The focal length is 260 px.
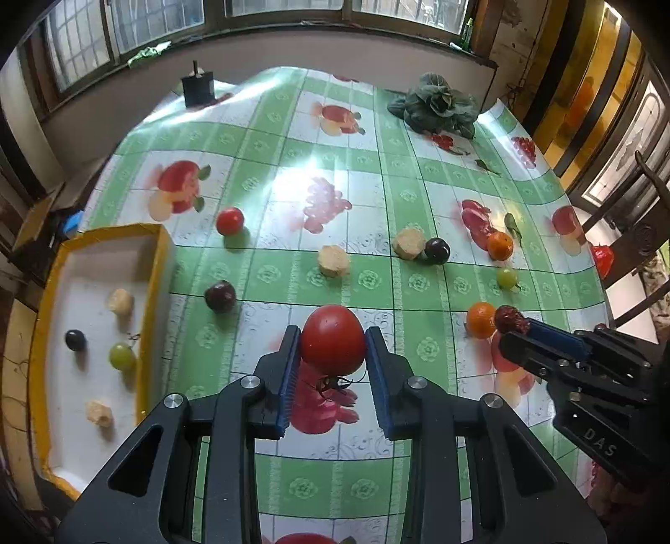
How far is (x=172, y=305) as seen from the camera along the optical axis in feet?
0.73

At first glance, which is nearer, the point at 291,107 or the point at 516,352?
the point at 516,352

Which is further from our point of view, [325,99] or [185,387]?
[325,99]

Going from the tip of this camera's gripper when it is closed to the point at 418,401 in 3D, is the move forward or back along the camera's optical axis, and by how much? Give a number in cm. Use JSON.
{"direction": "back", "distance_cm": 6.0}

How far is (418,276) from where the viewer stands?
255mm

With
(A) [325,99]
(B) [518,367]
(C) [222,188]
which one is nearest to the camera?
(B) [518,367]

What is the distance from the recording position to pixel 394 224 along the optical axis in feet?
0.94

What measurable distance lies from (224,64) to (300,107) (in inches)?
36.66

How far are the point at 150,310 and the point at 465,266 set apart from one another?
0.32 meters

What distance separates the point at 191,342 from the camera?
20.7cm

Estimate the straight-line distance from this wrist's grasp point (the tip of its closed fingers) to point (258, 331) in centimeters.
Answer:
11.0

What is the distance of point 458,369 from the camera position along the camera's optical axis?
21.0cm

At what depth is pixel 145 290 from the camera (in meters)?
0.22

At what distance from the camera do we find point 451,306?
24.2 centimetres

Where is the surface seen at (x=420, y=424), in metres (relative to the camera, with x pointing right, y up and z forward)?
(0.025, -0.043, 0.061)

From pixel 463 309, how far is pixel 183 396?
0.829 feet

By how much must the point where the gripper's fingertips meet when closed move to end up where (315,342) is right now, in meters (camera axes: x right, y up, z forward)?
(-0.007, 0.006, -0.023)

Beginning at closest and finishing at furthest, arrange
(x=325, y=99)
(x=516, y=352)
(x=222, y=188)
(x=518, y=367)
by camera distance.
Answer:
(x=516, y=352)
(x=518, y=367)
(x=222, y=188)
(x=325, y=99)

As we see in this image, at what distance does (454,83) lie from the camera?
0.95 meters

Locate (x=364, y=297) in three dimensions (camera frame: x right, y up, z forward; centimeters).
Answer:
(3.0, -2.3, 24.0)

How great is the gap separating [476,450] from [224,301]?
0.21 metres

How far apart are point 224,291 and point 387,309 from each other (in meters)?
0.15

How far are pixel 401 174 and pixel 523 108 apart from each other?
1.42m

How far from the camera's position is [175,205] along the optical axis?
266 mm

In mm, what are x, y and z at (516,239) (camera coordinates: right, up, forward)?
(261, 49, 297)

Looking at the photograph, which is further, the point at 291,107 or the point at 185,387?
the point at 291,107

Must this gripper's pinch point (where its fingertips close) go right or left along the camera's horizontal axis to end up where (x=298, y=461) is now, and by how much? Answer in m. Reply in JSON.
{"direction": "left", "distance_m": 0.026}
